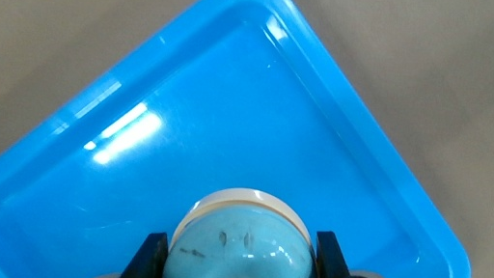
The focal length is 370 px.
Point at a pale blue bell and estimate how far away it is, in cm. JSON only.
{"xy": [242, 250], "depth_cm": 12.0}
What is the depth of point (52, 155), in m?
0.263
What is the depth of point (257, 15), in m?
0.252
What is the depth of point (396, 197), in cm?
25.0
